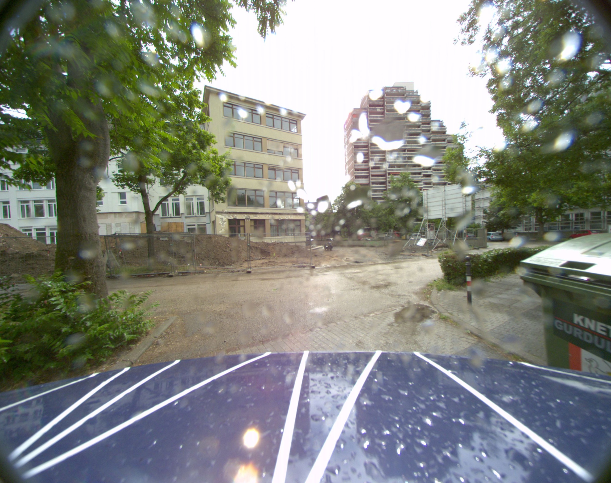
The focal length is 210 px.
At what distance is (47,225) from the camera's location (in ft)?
10.0

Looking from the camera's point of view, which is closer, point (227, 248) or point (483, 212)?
point (227, 248)

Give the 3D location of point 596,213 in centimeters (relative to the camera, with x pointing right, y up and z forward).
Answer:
(4367, 454, 3234)

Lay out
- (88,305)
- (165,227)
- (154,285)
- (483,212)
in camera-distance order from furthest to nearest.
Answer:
(483,212) > (165,227) > (154,285) > (88,305)

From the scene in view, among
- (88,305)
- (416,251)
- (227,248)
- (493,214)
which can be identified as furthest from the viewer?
(493,214)

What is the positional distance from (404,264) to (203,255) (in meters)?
12.8

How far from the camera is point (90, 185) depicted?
340 centimetres

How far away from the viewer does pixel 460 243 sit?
2316cm

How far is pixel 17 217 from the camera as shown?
32.2 meters

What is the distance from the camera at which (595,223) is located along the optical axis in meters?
33.1

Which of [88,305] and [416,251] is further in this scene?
[416,251]

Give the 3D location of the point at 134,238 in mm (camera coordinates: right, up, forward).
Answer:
(-7677, 228, 9555)

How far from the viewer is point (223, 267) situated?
14313 millimetres

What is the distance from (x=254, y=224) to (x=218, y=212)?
506 centimetres

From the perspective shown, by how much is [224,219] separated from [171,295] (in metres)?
22.6

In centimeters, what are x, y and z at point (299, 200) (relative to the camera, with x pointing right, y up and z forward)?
(-126, 720, 3541)

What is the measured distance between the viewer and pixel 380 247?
26124mm

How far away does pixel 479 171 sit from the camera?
21.5 ft

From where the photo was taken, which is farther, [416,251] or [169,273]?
[416,251]

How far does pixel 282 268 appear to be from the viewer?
38.2 feet

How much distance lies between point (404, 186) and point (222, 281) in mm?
30484

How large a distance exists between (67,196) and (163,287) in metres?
6.25

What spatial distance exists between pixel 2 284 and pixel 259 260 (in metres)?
12.1
